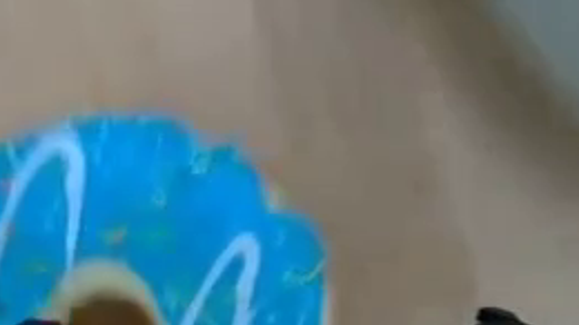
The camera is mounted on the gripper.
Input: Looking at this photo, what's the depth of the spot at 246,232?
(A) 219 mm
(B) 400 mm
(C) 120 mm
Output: (C)
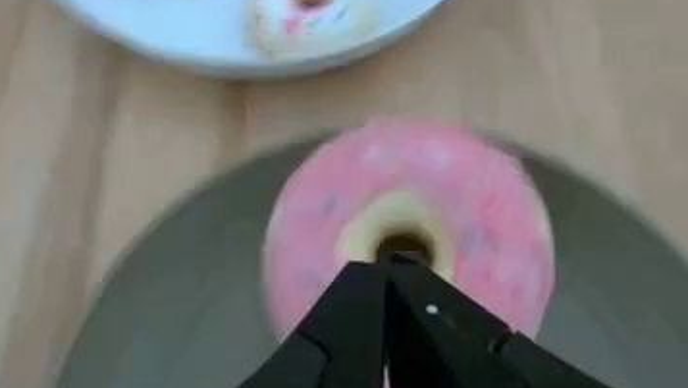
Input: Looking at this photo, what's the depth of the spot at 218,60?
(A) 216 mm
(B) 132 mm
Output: (A)
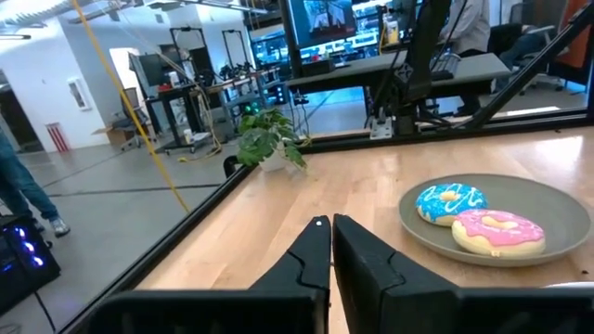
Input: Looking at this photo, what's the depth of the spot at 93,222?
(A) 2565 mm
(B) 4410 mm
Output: (A)
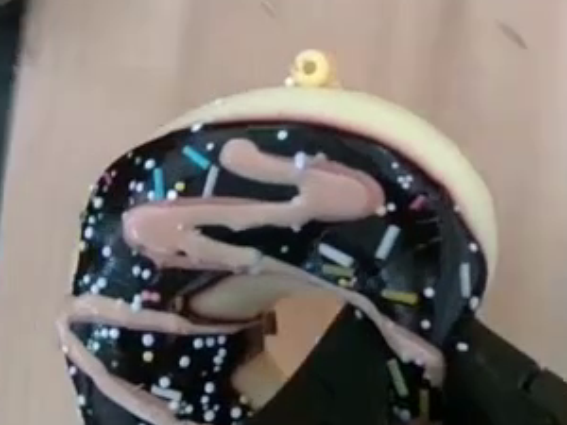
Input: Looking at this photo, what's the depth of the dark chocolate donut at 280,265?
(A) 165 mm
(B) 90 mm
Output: (B)
